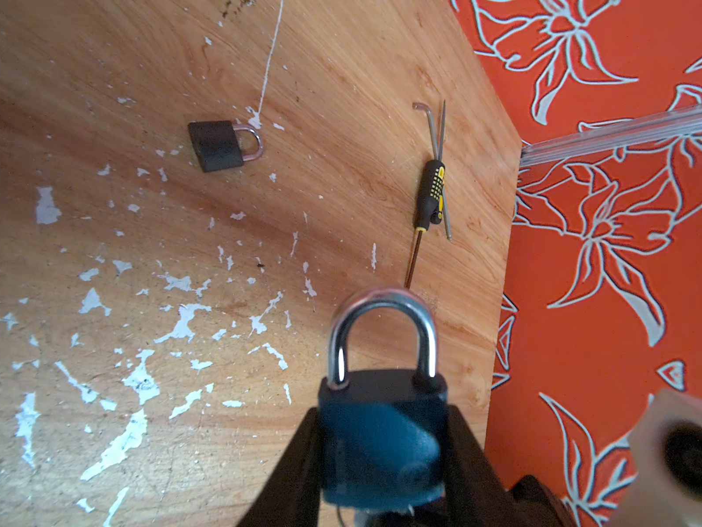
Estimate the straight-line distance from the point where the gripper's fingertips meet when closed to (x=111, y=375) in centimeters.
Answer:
18.8

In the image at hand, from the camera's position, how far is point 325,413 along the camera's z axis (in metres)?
0.08

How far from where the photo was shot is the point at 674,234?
1.536 feet

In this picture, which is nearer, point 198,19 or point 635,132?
point 198,19

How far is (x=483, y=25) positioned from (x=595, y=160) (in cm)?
37.9

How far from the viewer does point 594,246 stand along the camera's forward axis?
55.6 cm

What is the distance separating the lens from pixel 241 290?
249 millimetres

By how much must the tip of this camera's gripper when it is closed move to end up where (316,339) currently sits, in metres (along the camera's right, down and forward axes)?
(-0.040, 0.021, 0.200)

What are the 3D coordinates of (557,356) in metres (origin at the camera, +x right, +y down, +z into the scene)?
(0.410, 0.172, 0.549)

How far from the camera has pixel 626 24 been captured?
408 millimetres

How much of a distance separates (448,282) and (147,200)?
1.249 ft

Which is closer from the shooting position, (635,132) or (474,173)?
(474,173)

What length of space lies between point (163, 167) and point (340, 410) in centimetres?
20.8

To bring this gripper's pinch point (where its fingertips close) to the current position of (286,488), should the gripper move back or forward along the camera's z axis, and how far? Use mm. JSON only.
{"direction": "back", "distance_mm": 29}

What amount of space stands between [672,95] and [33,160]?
855mm

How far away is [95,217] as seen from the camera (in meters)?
0.19

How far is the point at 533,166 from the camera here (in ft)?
2.30

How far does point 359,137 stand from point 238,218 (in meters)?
0.16

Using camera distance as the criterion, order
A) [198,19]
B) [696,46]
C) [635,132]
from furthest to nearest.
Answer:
[635,132]
[696,46]
[198,19]

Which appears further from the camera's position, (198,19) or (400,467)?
(198,19)

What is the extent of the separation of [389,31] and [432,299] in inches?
13.15

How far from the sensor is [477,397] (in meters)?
0.51

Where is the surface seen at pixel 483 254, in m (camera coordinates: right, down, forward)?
(0.250, -0.016, 0.528)

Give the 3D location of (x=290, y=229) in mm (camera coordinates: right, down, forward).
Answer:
(-53, -30, 277)

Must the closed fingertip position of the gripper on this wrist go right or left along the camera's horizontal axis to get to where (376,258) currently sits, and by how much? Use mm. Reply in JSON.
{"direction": "right", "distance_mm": 23}

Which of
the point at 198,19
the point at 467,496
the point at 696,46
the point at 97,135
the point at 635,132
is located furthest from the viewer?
the point at 635,132

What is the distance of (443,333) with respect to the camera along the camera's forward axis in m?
0.44
